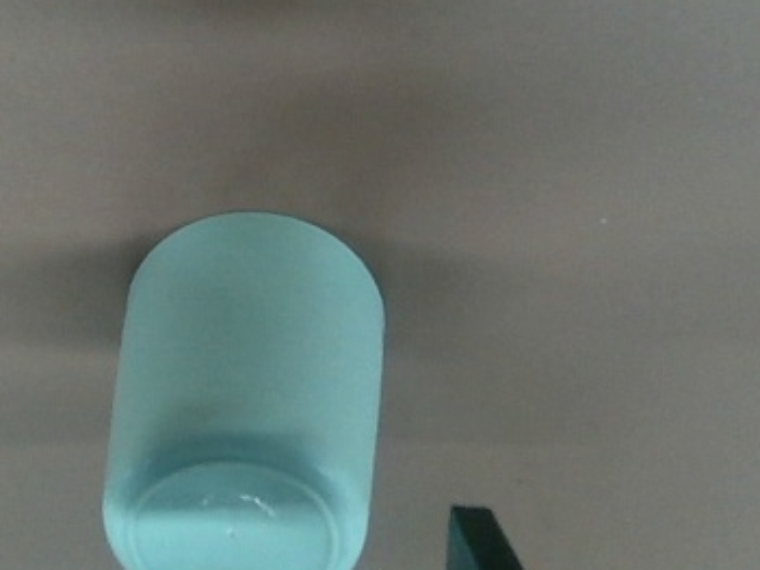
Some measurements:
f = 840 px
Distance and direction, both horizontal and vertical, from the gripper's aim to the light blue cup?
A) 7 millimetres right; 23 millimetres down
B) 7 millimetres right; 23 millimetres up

B) 7 millimetres right; 23 millimetres up

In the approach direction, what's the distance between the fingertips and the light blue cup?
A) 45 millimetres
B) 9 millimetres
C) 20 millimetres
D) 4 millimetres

C) 20 millimetres

